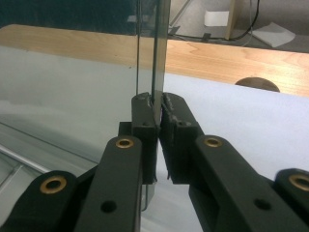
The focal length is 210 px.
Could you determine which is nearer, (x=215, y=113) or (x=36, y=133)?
(x=36, y=133)

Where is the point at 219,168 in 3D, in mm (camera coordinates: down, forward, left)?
(15, 63, -19)

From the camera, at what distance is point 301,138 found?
0.606 ft

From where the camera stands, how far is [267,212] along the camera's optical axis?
4.9 centimetres

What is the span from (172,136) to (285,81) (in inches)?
9.17

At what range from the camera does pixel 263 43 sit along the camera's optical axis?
4.516 ft

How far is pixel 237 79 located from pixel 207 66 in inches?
1.77

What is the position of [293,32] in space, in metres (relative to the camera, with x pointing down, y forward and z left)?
(-0.544, 1.420, -0.899)

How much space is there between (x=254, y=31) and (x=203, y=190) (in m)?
1.664

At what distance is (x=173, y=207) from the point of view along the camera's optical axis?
16.2 centimetres

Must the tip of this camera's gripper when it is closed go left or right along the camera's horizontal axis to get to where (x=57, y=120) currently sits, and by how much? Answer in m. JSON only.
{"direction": "left", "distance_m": 0.078}

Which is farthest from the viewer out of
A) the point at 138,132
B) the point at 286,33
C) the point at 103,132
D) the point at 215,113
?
the point at 286,33

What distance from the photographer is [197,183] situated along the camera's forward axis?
0.076m

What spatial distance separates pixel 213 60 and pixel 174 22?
5.215 feet

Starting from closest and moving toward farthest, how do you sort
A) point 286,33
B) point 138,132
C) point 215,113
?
1. point 138,132
2. point 215,113
3. point 286,33

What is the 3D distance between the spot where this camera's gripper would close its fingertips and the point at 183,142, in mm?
34

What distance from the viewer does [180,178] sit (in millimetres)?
83

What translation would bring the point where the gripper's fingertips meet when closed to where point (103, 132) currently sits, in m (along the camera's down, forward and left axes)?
(0.005, 0.031, 0.037)

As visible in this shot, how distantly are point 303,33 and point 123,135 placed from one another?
5.659 ft

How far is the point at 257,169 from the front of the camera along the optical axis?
0.173 m

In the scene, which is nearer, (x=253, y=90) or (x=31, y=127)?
(x=31, y=127)

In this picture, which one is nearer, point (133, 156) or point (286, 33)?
point (133, 156)

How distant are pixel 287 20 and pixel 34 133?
1822mm

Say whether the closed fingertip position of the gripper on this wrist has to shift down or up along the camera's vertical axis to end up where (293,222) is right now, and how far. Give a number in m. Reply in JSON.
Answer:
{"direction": "down", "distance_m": 0.016}

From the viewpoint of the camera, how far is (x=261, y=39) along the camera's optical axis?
1408 mm

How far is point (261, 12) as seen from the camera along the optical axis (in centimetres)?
161.5

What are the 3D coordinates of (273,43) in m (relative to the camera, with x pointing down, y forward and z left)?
(-0.452, 1.360, -0.745)
